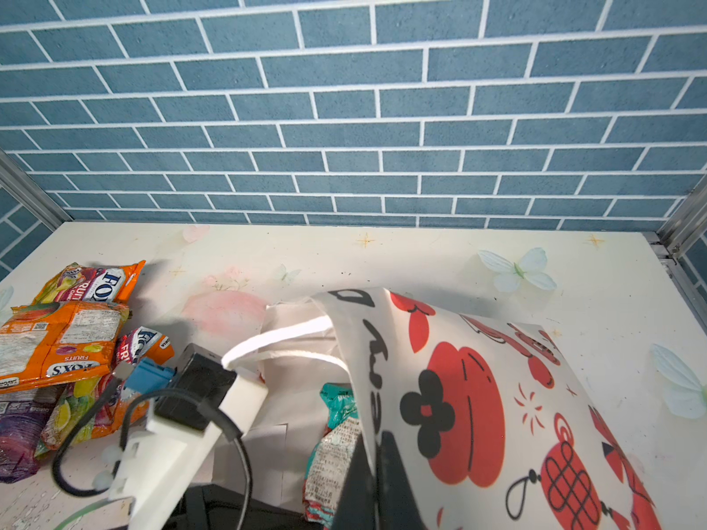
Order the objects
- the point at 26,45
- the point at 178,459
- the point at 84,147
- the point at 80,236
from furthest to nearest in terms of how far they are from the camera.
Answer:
the point at 80,236
the point at 84,147
the point at 26,45
the point at 178,459

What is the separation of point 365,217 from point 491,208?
0.222 m

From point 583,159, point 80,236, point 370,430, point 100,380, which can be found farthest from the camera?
point 80,236

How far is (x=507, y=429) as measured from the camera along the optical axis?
0.388 feet

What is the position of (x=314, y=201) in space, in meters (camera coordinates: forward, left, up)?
(0.561, 0.069, 0.108)

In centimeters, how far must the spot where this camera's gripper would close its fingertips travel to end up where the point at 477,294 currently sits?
38.6

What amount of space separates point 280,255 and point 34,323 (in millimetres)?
313

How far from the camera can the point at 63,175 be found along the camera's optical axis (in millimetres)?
615

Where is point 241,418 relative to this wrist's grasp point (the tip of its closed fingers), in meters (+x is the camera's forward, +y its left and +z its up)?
(0.066, 0.064, -0.021)

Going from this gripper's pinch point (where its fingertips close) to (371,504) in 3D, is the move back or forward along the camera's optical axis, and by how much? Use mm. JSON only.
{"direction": "back", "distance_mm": 27}

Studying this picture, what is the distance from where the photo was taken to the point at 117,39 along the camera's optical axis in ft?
1.395

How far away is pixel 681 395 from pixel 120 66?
32.10 inches

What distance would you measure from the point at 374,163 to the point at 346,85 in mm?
113

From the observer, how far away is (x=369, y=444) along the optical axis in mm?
79

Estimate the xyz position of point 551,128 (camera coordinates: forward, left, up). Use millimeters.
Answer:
(402, -273, 175)

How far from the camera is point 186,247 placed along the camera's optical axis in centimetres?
57.2

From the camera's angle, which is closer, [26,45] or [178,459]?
[178,459]

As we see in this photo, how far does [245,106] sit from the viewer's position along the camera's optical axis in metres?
0.460

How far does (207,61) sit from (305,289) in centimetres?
32.1

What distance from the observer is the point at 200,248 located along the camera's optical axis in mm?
567

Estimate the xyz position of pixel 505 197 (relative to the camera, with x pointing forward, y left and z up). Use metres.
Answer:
(0.488, -0.255, 0.105)

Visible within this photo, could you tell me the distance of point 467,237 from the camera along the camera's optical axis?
503mm

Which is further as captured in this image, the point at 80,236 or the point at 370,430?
the point at 80,236

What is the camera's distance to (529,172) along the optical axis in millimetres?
452

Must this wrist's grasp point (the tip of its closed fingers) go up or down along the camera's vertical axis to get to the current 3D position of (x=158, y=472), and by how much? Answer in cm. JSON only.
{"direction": "down", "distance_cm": 4.7}

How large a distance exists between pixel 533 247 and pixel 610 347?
0.572ft
